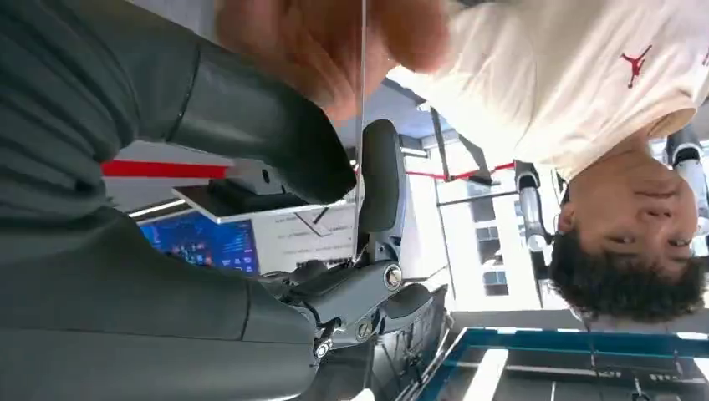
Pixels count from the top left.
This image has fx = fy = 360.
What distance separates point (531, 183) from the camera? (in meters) about 1.650 m
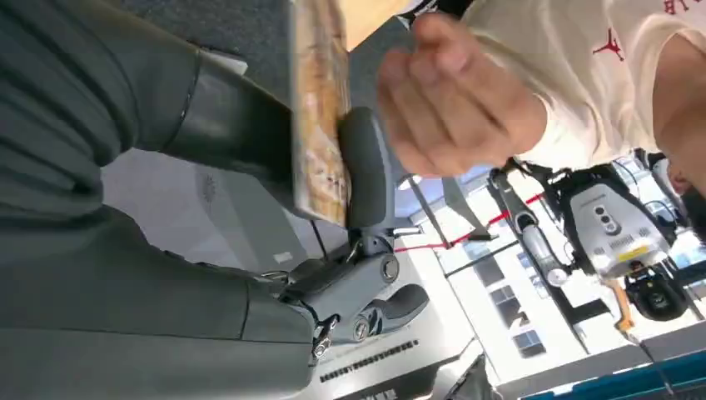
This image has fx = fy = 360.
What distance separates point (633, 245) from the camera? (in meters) about 1.419 m
